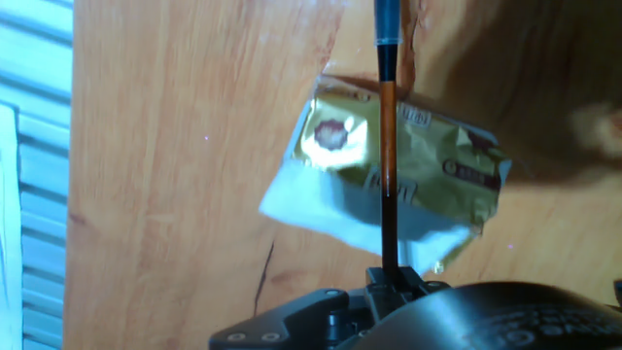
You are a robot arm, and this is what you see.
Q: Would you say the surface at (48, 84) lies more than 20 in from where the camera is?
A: No.
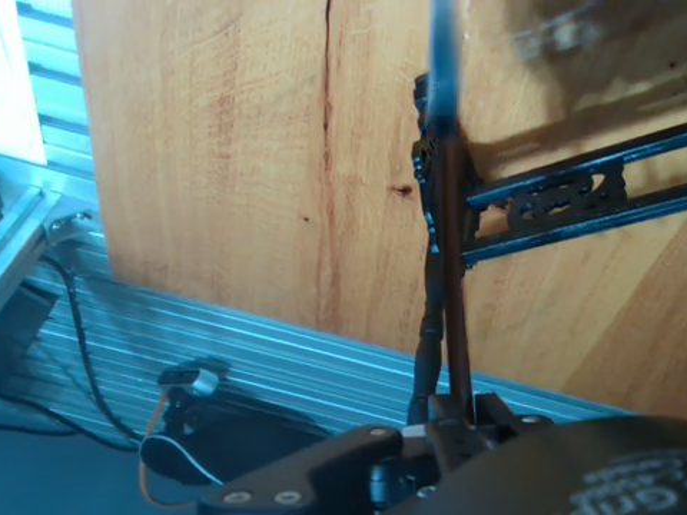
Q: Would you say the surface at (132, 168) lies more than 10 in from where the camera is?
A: Yes.
